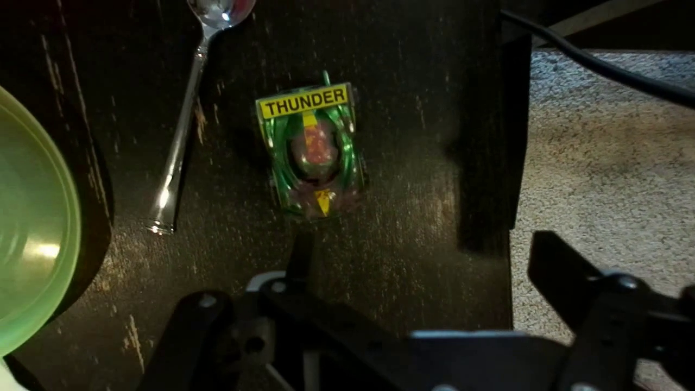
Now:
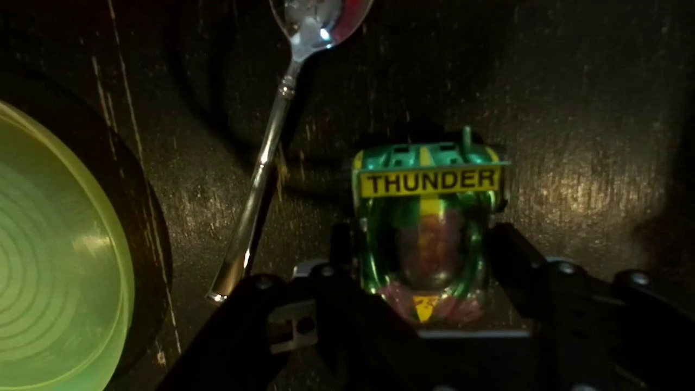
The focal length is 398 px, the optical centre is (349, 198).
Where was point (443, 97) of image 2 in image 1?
[312, 62]
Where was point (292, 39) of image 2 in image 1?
[202, 21]
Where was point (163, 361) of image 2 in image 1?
[107, 288]
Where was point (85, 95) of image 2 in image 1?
[35, 65]
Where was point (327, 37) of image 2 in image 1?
[227, 19]
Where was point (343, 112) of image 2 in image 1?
[244, 74]
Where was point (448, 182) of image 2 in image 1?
[317, 101]
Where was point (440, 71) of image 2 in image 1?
[308, 45]
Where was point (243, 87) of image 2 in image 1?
[167, 58]
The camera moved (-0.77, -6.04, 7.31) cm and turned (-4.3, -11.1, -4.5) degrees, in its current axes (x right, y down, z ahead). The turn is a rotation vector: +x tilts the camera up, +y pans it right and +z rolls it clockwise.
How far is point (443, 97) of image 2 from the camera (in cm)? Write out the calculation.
Match in image 1: (312, 62)
Lens distortion: small
Without the rotation = (312, 62) rotated by (4.3, 11.1, 4.5) degrees = (402, 28)
Shift in y = 28 - 97 = -69 px
Pixels from centre = 28 - 198 = -170 px
Depth = (focal length * move down - pixels from centre * move ahead) / shift = (398 * (-6.04) - (-170) * 7.31) / (-69) = (-2403.92 - (-1242.7)) / (-69) = -1161.22 / (-69) = 16.8 cm
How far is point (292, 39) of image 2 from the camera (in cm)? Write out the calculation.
Match in image 1: (202, 21)
Lens distortion: small
Without the rotation = (202, 21) rotated by (4.3, 11.1, 4.5) degrees = (296, -15)
Shift in y = -15 - 39 = -54 px
Pixels from centre = -15 - 198 = -213 px
Depth = (focal length * move down - pixels from centre * move ahead) / shift = (398 * (-6.04) - (-213) * 7.31) / (-54) = (-2403.92 - (-1557.03)) / (-54) = -846.89 / (-54) = 15.7 cm
